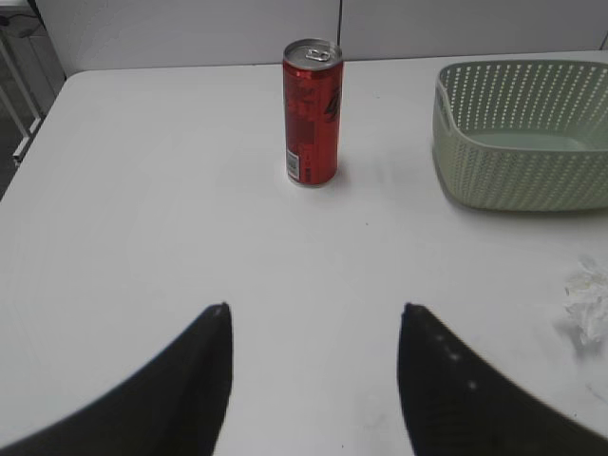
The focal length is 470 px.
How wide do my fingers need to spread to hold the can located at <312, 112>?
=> 51 millimeters
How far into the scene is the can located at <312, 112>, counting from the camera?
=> 428 millimeters
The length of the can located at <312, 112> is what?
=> 143 millimeters
